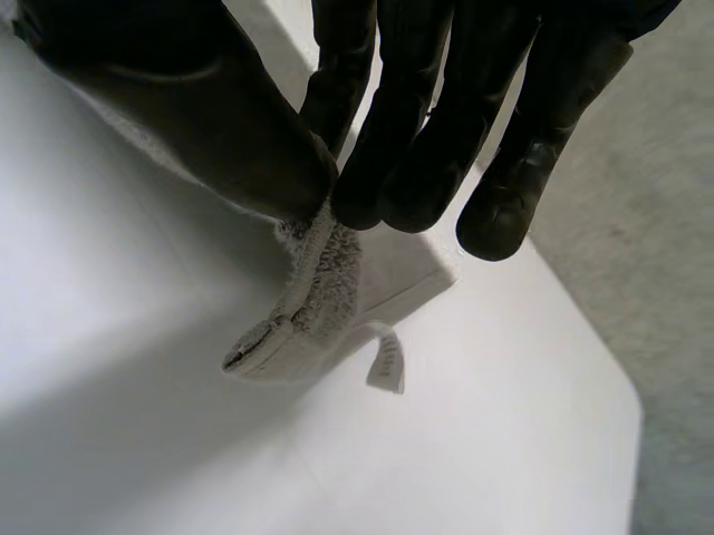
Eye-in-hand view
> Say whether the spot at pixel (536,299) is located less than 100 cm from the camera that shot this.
Yes
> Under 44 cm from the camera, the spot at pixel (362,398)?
Yes
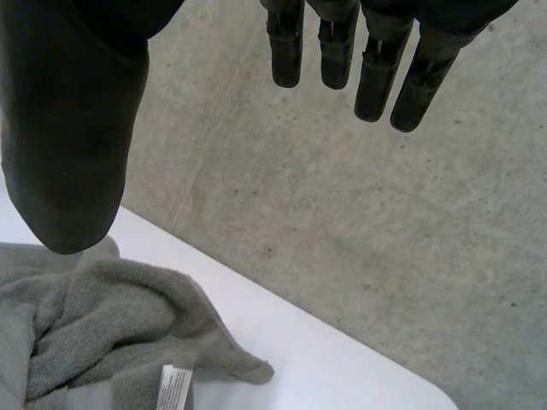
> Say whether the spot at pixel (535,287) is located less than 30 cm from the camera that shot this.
No
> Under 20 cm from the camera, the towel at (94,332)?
No
